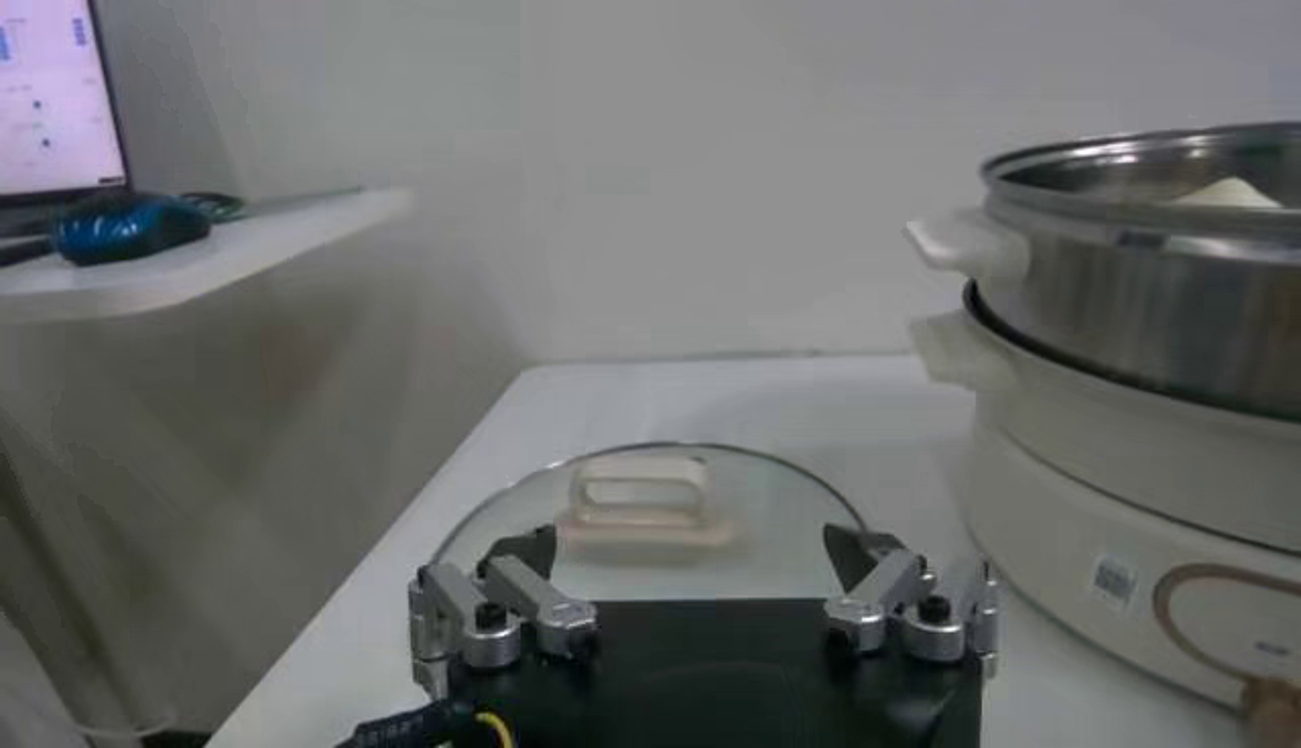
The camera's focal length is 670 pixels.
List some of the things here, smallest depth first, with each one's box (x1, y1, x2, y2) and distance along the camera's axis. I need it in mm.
- stainless steel steamer pot: [907, 122, 1301, 421], 272 mm
- white electric cooker: [913, 293, 1301, 705], 275 mm
- blue computer mouse: [51, 193, 211, 266], 388 mm
- glass pot lid: [433, 443, 866, 600], 404 mm
- laptop: [0, 0, 130, 240], 624 mm

